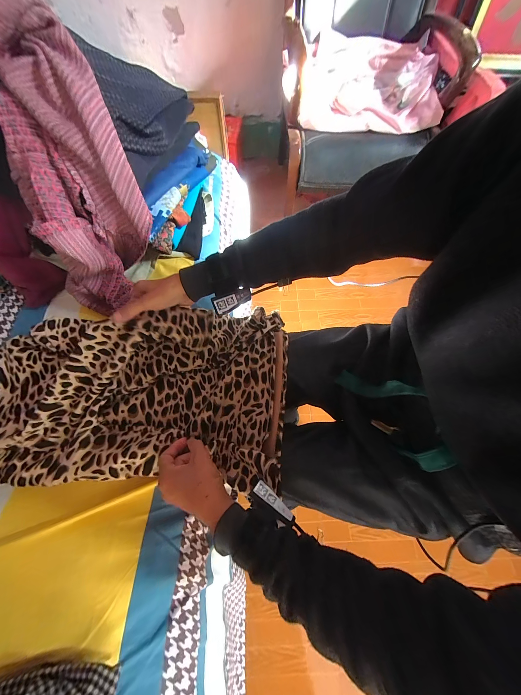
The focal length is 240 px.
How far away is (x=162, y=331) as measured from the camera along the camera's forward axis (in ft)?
1.37

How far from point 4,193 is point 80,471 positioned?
0.55 meters

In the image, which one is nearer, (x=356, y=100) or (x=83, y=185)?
(x=83, y=185)

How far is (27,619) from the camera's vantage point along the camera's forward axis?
12.58 inches

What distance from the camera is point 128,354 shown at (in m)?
0.42

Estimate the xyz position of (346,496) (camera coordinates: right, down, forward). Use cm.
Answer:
(13.9, 24.0, 39.0)

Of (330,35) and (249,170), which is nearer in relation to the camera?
(330,35)

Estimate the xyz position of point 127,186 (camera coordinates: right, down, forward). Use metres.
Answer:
(-0.216, -0.261, 0.395)

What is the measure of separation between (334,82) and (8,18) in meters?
1.14

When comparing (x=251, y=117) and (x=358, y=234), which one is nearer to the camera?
(x=358, y=234)

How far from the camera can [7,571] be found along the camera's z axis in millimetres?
338

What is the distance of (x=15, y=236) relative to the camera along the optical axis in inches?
20.20

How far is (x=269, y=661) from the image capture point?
673mm

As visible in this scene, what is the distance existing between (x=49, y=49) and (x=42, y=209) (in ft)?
0.70

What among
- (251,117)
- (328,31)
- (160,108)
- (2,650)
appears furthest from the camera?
(251,117)

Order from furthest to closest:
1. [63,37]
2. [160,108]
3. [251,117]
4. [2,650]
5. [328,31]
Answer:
[251,117] > [328,31] > [160,108] > [63,37] > [2,650]

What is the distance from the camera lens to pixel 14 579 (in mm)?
335

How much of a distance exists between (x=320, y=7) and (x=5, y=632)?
1.83m

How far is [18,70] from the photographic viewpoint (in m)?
0.34

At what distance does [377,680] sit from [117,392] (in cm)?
47.2

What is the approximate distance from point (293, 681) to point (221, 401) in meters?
0.85

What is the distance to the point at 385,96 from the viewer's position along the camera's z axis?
0.94 metres

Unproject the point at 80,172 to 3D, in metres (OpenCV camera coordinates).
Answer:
(-0.294, -0.286, 0.395)
